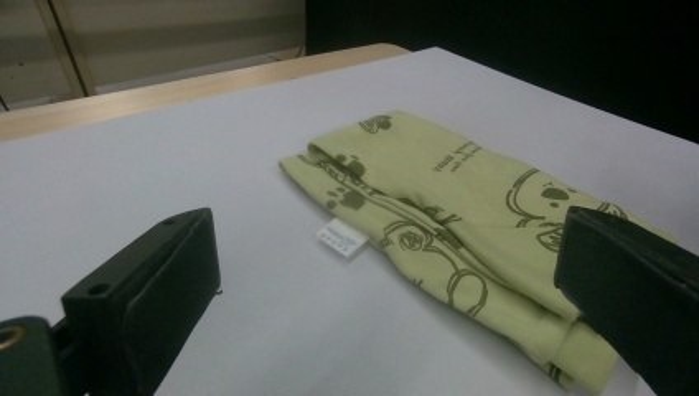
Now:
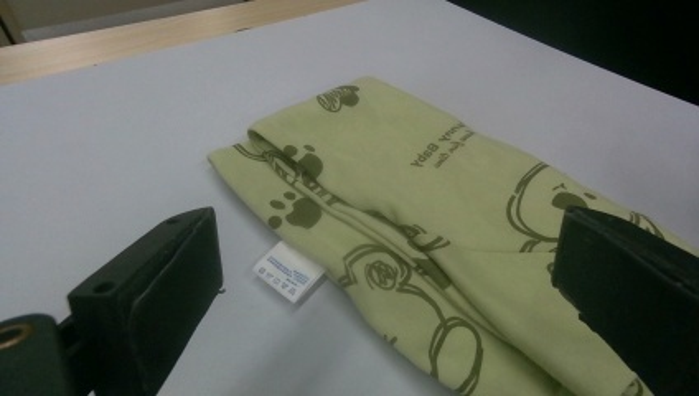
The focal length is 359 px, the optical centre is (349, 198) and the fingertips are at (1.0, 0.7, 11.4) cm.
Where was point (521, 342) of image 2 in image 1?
[520, 285]
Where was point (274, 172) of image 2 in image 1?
[328, 174]
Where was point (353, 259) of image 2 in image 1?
[390, 230]
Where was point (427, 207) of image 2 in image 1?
[445, 197]
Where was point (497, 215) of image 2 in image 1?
[498, 202]
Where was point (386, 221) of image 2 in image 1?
[414, 206]
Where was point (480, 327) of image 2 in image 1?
[485, 276]
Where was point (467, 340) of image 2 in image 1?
[475, 284]
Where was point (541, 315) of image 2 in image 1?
[534, 269]
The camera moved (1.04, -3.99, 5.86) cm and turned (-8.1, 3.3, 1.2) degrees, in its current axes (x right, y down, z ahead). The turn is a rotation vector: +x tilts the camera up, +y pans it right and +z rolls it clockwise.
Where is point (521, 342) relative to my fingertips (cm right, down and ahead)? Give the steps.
In image 1: (520, 285)
Lens distortion: small
Corrected for the turn = (520, 285) rotated by (8.1, -3.3, -1.2) degrees = (493, 228)
Disparity in y = 228 − 342 = -114 px
Pixels from centre = 228 − 198 = 30 px
Depth = (focal length × move down − pixels from centre × move ahead) / disparity = (359 × (-3.99) − 30 × 5.86) / (-114) = (-1432.41 − 175.8) / (-114) = -1608.21 / (-114) = 14.1 cm
Right of the camera = (x − centre x) × depth / focal length = (521 − 349) × 14.1 / 359 = 6.8 cm
Down from the camera = (y − centre y) × depth / focal length = (342 − 198) × 14.1 / 359 = 5.7 cm
Offset = (right, down, depth) − fingertips = (6.8, 5.7, 14.1) − (1.0, 0.7, 11.4) = (5.8, 5.0, 2.7) cm
Between the fingers? no
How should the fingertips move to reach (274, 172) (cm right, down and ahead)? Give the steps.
In image 1: (328, 174)
Lens distortion: small
Corrected for the turn = (328, 174) rotated by (8.1, -3.3, -1.2) degrees = (305, 123)
Disparity in y = 123 − 172 = -49 px
Pixels from centre = 123 − 198 = -75 px
Depth = (focal length × move down − pixels from centre × move ahead) / disparity = (359 × (-3.99) − (-75) × 5.86) / (-49) = (-1432.41 − (-439.5)) / (-49) = -992.91 / (-49) = 20.3 cm
Right of the camera = (x − centre x) × depth / focal length = (274 − 349) × 20.3 / 359 = -4.2 cm
Down from the camera = (y − centre y) × depth / focal length = (172 − 198) × 20.3 / 359 = -1.5 cm
Offset = (right, down, depth) − fingertips = (-4.2, -1.5, 20.3) − (1.0, 0.7, 11.4) = (-5.2, -2.2, 8.9) cm
Between the fingers? no
